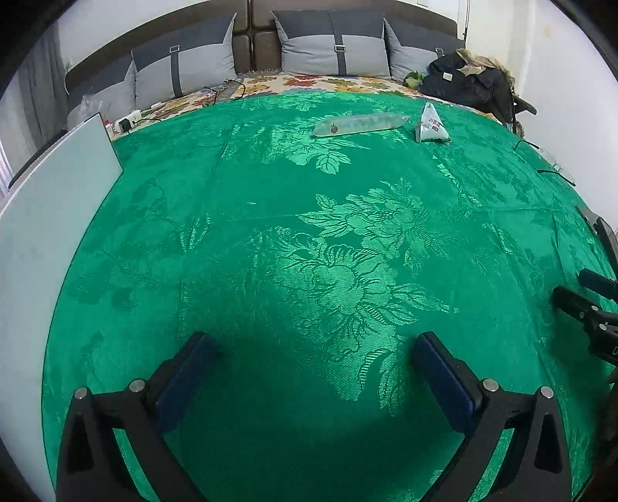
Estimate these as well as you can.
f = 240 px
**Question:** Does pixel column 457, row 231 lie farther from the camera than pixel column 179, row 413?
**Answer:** Yes.

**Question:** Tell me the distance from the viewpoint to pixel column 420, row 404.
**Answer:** 92 mm.

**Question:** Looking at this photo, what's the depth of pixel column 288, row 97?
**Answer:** 362 mm.

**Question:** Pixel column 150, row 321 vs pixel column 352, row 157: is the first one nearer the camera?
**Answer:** Yes.

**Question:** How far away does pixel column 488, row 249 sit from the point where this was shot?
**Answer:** 147 mm.

